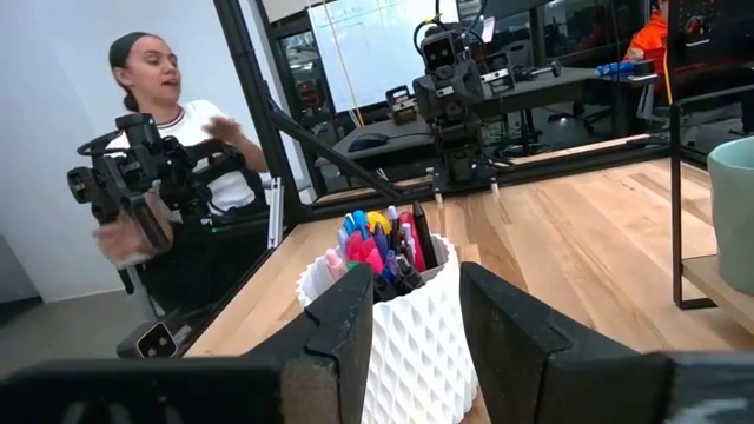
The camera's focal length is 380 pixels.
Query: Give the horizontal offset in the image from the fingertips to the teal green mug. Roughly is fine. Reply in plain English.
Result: Seen from the wrist camera, the teal green mug is offset from the fingertips by 224 millimeters right.
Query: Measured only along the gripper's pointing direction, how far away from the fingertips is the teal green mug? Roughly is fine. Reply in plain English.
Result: Along where the gripper points, the separation between its tips and the teal green mug is 151 millimeters.
